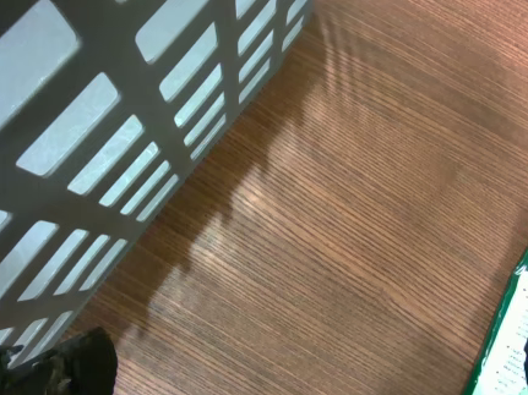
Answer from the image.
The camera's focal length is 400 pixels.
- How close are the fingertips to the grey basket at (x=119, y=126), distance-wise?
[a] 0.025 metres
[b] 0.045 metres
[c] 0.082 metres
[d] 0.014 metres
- c
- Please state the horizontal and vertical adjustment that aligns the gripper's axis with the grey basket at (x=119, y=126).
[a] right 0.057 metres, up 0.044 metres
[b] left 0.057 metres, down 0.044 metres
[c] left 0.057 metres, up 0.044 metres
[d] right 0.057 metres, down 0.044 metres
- c
